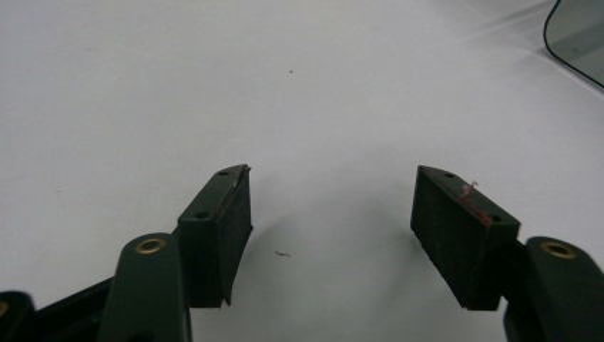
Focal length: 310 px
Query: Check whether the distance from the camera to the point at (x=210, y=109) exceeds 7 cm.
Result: yes
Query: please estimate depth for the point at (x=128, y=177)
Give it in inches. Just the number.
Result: 5.1
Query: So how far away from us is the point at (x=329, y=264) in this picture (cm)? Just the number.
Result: 10.5
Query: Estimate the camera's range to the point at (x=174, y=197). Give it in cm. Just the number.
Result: 12.2
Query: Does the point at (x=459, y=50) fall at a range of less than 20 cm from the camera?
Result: yes
